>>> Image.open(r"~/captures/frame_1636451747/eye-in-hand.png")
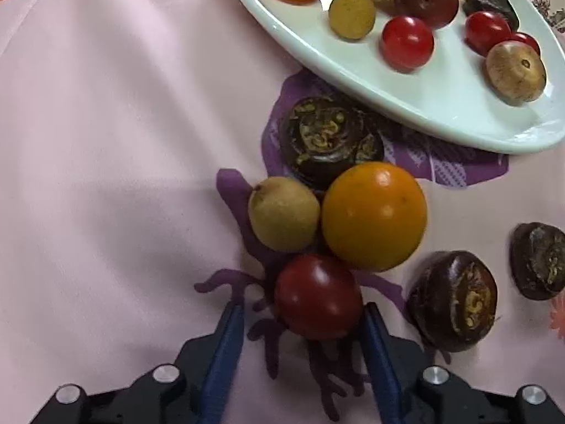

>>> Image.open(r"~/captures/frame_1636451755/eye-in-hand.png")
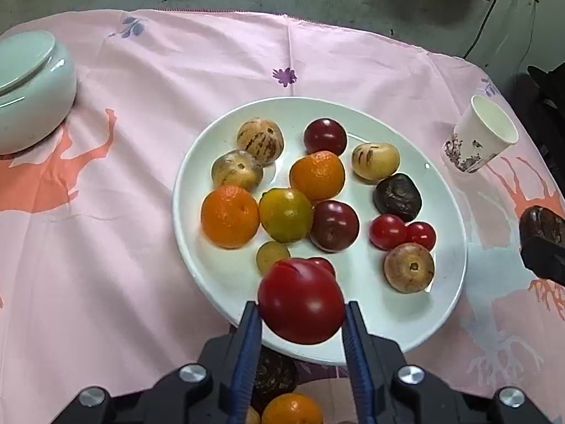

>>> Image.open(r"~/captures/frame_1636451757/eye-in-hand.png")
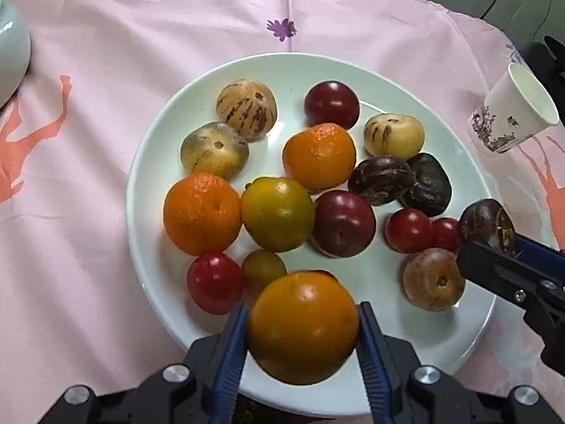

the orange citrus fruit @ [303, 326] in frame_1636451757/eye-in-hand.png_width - 3.6 cm
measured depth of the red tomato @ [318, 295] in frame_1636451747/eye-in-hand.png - 11.3 cm
